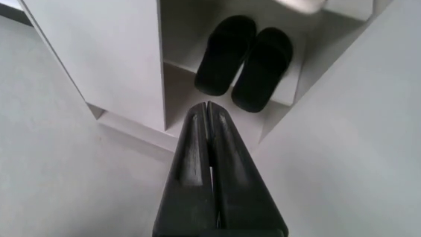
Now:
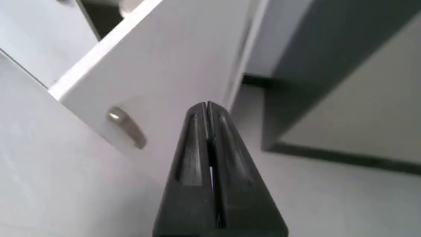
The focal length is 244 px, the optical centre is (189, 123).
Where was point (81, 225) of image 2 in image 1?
[66, 235]
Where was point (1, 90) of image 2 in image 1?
[16, 65]
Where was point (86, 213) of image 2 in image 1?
[76, 222]
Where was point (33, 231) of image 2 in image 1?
[8, 231]
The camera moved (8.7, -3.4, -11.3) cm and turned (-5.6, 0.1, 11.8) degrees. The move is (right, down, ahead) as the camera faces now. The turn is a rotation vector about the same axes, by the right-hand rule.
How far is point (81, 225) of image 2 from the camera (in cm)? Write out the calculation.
Same point in image 1: (66, 235)
Lens distortion: small
Corrected for the turn = (66, 235) rotated by (5.6, -0.1, -11.8) degrees = (93, 229)
Shift in x = 93 - 81 = 12 px
Pixels from centre = 93 - 189 = -96 px
Depth = (focal length × move right - pixels from centre × move ahead) / shift = (244 × 8.7 - (-96) × (-11.3)) / 12 = (2122.8 - 1084.8) / 12 = 1038 / 12 = 86.5 cm
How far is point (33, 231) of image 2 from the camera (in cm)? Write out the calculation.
Same point in image 1: (8, 231)
Lens distortion: small
Corrected for the turn = (8, 231) rotated by (5.6, -0.1, -11.8) degrees = (38, 237)
Shift in y = 237 - 231 = 6 px, too small to triangulate
Depth by eye ≈ 86.7 cm
